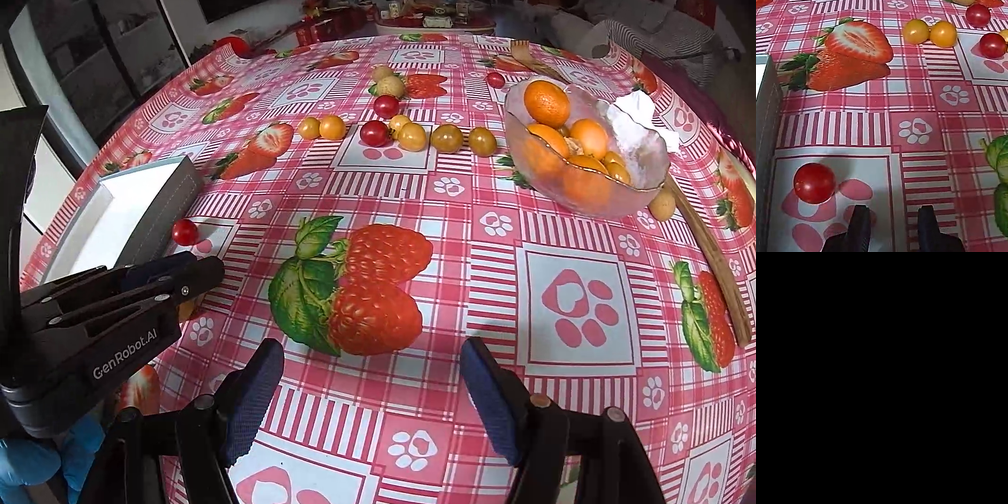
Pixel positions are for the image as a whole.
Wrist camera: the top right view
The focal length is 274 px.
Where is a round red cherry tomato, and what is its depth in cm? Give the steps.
Pixel: (815, 182)
Opposite edges: (814, 162), (814, 204)
Apparent size = 204 - 162 = 42 px
True size ≈ 2.0 cm
Distance = focal length × true size / apparent size = 274 × 2.0 / 42 = 13.0 cm
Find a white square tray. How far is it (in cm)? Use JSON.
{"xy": [756, 160], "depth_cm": 11.6}
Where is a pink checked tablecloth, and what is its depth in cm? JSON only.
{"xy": [980, 125], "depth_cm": 16.2}
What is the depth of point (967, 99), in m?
0.173
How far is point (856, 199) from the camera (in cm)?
13.3
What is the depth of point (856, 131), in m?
0.155
